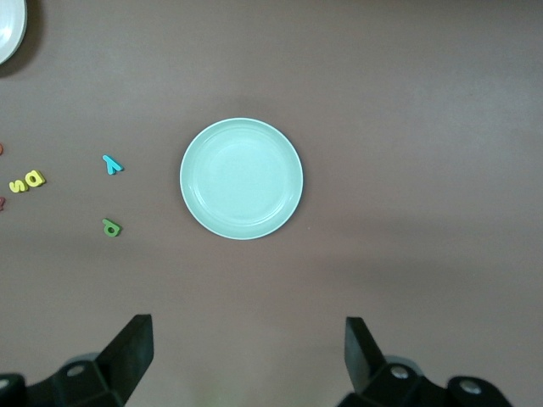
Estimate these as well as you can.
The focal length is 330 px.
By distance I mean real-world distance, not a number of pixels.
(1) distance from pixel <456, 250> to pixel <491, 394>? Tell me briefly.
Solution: roughly 556 mm
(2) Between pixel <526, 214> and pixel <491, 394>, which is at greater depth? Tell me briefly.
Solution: I'd go with pixel <526, 214>.
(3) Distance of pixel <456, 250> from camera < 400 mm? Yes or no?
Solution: no
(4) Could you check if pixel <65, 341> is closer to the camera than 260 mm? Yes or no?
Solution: no
